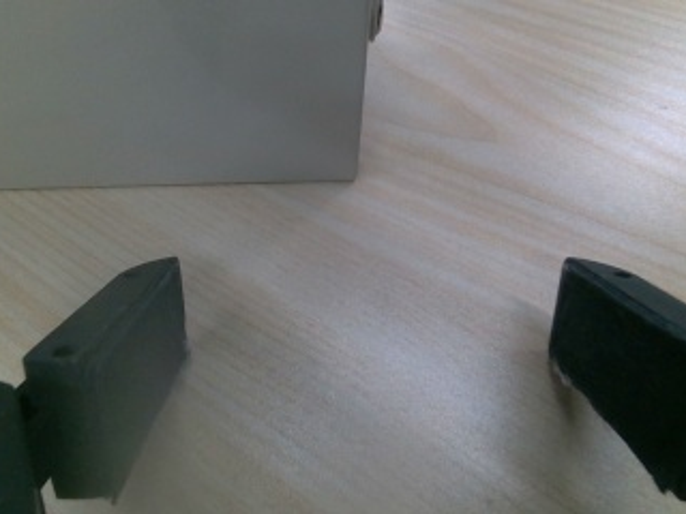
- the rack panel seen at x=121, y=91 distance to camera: 0.09 meters
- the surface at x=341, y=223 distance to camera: 0.12 meters
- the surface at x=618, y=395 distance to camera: 0.08 meters
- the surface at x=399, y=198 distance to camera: 0.13 meters
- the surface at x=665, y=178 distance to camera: 0.13 meters
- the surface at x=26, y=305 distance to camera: 0.11 meters
